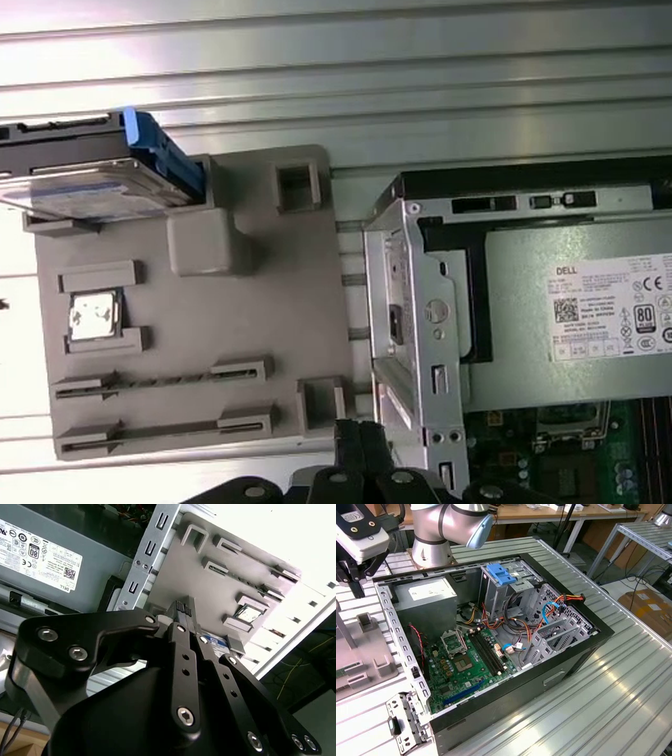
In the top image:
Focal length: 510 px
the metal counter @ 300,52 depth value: 378 mm
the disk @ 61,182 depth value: 235 mm
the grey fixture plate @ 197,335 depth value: 359 mm
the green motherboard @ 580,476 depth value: 352 mm
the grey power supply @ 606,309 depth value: 218 mm
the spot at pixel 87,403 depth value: 354 mm
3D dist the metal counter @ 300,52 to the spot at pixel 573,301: 266 mm
